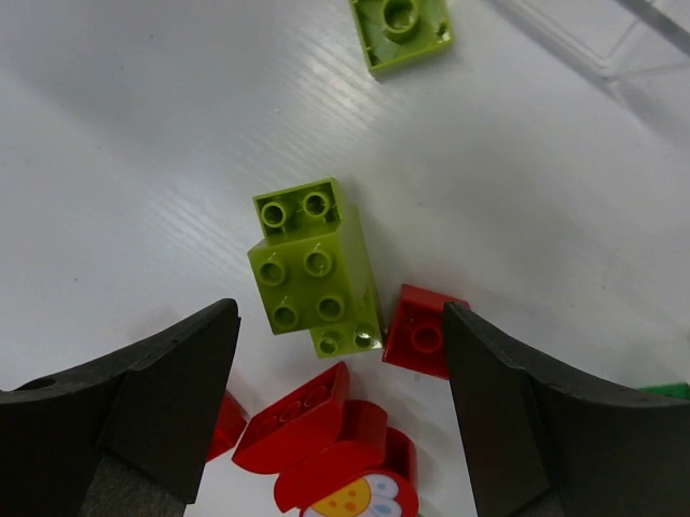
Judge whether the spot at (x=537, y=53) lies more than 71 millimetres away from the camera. Yep
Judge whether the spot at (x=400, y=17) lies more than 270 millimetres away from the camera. Nope
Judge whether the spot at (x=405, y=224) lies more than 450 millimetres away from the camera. Nope
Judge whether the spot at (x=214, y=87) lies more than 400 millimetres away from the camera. Nope
